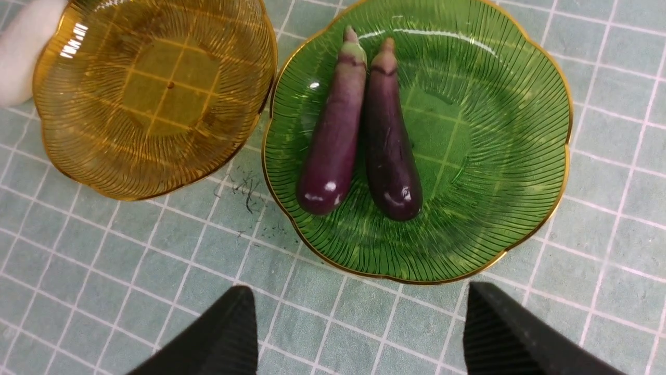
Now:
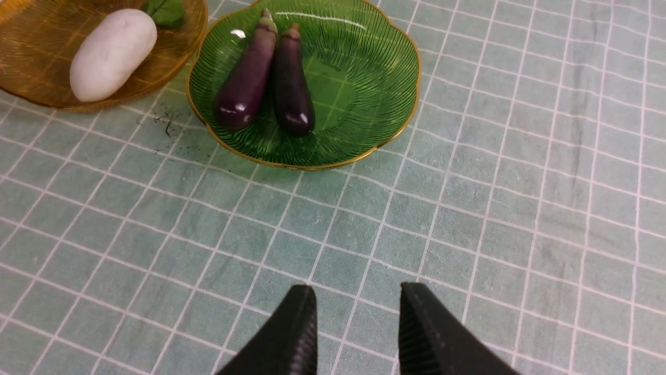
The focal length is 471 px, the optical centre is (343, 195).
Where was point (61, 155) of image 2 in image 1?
[141, 240]
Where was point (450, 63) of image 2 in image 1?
[613, 80]
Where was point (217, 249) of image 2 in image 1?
[317, 364]
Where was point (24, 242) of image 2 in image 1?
[122, 347]
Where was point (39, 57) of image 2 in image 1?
[98, 108]
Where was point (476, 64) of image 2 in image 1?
[653, 79]
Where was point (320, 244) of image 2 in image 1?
[436, 363]
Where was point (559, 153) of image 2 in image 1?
out of view
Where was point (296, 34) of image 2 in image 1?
[392, 63]
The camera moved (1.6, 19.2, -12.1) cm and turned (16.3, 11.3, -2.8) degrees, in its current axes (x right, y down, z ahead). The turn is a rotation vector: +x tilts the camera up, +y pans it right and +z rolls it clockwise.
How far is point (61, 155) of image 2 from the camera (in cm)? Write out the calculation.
Match in image 1: (141, 240)
Lens distortion: small
With the camera's turn undone = (141, 240) rotated by (-16.3, -11.3, 2.8) degrees = (-8, 383)
Parallax in y = 383 - 155 = 228 px
Pixels from centre = 383 - 195 = 188 px
Depth = (focal length × move down - pixels from centre × move ahead) / parallax = (471 × 19.2 - 188 × (-12.1)) / 228 = (9043.2 - (-2274.8)) / 228 = 11318 / 228 = 49.6 cm
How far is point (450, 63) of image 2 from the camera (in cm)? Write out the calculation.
Match in image 1: (613, 80)
Lens distortion: small
With the camera's turn undone = (613, 80) rotated by (-16.3, -11.3, 2.8) degrees = (498, 230)
Parallax in y = 230 - 63 = 167 px
Pixels from centre = 230 - 195 = 35 px
Depth = (focal length × move down - pixels from centre × move ahead) / parallax = (471 × 19.2 - 35 × (-12.1)) / 167 = (9043.2 - (-423.5)) / 167 = 9466.7 / 167 = 56.7 cm
